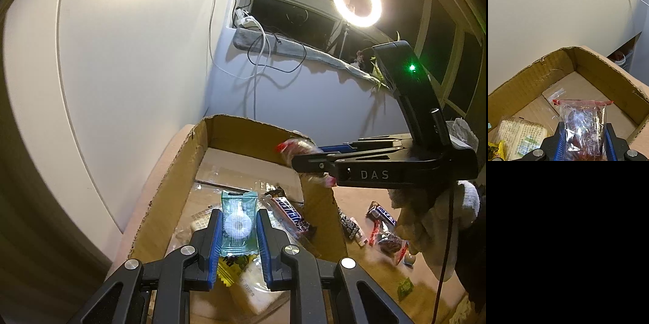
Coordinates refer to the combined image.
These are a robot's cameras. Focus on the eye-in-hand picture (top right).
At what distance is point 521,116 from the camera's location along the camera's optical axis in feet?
0.735

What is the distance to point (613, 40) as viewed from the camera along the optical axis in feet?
1.460

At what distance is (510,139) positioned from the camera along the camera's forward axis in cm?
16.4

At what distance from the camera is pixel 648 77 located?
66.8 cm

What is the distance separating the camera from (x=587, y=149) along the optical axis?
97 mm

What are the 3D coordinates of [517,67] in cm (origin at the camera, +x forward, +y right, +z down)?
(26.7, -10.2, -2.8)

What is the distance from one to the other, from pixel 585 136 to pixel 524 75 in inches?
5.86

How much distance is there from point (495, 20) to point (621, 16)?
36.9 cm

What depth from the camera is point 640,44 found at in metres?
0.601

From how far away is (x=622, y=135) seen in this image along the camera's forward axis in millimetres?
174

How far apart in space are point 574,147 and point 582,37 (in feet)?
0.970

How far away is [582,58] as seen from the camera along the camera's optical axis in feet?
0.746

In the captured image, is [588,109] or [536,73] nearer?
[588,109]

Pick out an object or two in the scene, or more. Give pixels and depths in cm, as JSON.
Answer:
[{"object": "small yellow packet", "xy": [493, 150], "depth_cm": 14.4}, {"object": "box", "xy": [612, 75], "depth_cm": 18.4}, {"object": "pale cracker pack", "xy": [521, 136], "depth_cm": 16.5}]

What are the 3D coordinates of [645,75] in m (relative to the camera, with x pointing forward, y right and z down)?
(0.682, 0.418, -0.036)

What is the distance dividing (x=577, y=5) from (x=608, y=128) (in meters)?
0.265

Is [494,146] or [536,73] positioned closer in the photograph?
[494,146]

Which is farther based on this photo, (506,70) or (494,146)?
(506,70)
